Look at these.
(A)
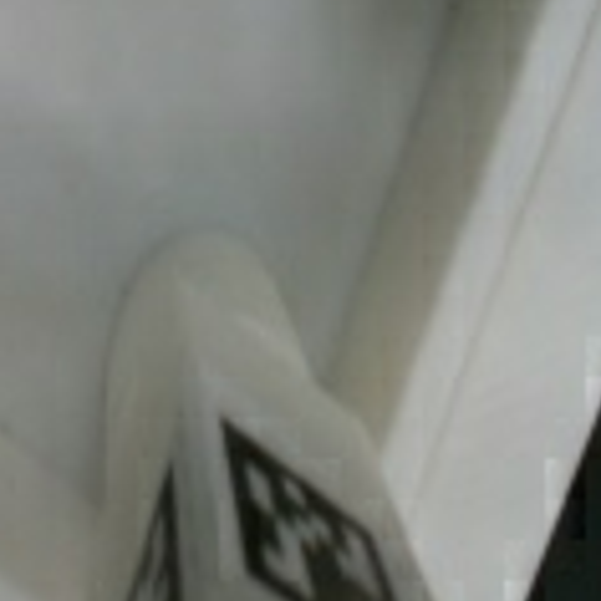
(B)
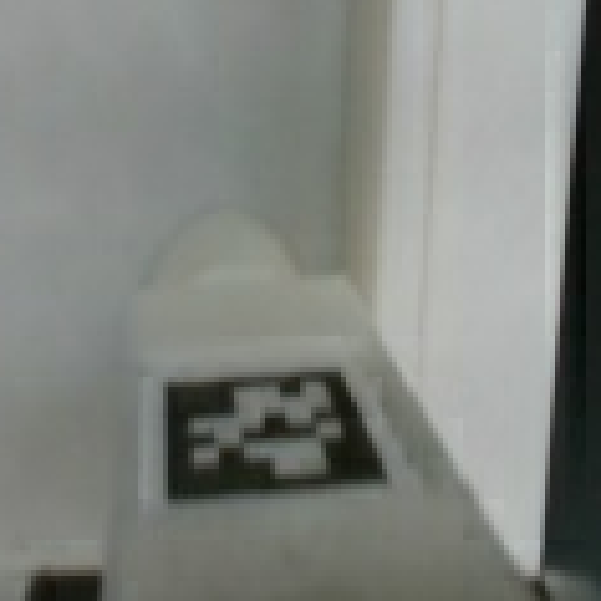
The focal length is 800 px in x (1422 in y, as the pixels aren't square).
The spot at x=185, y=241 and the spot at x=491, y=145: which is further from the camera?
The spot at x=185, y=241.
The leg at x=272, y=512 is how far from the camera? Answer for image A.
8.4 centimeters.
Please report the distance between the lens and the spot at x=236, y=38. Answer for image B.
13.6 centimeters.
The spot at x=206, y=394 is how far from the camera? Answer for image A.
9.2 centimeters.
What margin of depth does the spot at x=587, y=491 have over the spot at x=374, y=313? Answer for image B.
4.0 centimeters.
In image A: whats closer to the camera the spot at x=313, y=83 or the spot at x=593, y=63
The spot at x=593, y=63.
